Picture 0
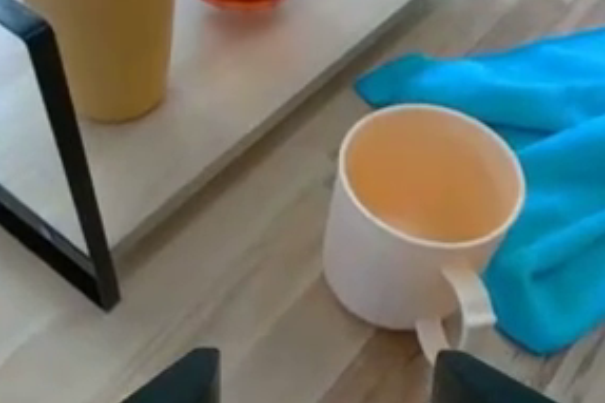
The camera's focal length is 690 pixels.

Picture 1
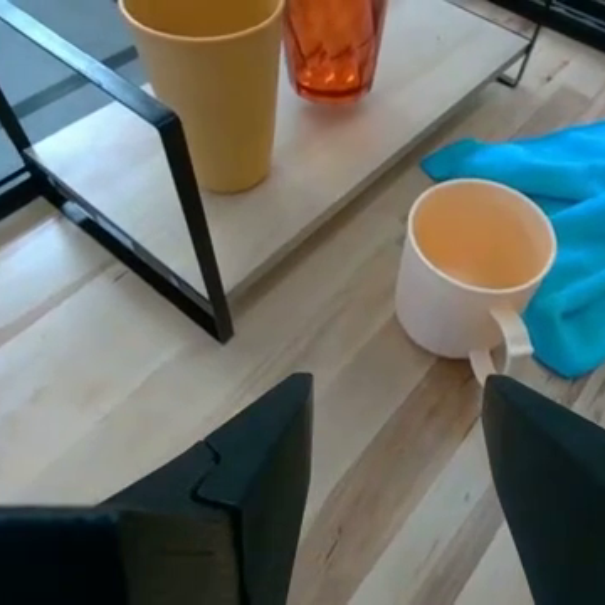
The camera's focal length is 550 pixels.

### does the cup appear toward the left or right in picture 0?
right

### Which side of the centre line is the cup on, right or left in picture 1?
right

